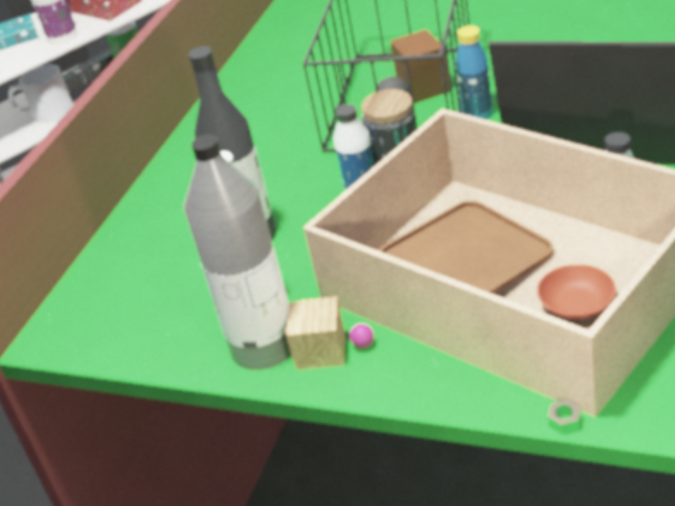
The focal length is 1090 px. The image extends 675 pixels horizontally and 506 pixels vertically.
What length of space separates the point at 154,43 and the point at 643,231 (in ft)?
2.735

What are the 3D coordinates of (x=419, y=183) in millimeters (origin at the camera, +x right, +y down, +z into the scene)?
(114, -97, 1519)

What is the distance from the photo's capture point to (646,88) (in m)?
1.437

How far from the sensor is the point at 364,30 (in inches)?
79.12

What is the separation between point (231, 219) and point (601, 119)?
580 millimetres

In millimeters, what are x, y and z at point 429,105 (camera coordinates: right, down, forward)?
(149, -238, 1764)

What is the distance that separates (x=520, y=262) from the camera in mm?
1404

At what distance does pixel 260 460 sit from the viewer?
89.91 inches

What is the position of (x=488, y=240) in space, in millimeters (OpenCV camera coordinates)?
(198, -17, 1444)

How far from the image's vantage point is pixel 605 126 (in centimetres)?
150.8

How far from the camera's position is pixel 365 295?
4.455ft

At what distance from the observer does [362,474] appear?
7.352 ft

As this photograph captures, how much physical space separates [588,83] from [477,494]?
0.987 m

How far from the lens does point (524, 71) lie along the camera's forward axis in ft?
4.834

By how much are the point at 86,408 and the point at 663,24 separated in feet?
3.703

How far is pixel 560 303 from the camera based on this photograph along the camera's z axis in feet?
4.400
